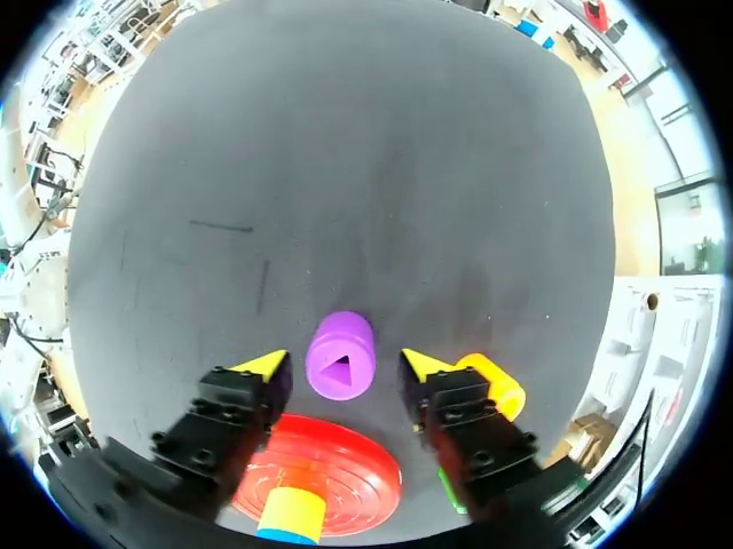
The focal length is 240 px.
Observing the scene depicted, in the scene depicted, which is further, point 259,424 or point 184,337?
point 184,337

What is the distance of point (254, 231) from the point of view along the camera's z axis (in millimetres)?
148

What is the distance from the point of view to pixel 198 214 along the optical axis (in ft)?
0.491

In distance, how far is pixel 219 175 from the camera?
0.149 meters

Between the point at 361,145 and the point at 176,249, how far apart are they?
0.156m

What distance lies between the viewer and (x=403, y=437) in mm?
144

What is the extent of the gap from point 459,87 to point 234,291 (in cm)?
23.2

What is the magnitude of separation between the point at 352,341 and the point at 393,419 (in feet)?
0.297

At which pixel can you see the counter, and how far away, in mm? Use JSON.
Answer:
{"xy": [344, 173], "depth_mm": 146}

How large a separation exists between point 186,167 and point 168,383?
0.615ft

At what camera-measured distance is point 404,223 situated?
0.144 metres

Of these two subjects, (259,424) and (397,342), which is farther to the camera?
(397,342)

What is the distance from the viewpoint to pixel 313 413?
146mm

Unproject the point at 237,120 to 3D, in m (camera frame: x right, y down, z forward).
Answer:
(-0.091, -0.116, 0.149)

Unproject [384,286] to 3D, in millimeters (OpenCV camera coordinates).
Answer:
(19, 11, 144)

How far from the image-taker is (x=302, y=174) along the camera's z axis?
14.7cm

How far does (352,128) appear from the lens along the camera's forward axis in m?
0.146

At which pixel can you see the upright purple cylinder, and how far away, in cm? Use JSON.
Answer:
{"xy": [339, 356], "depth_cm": 10.0}
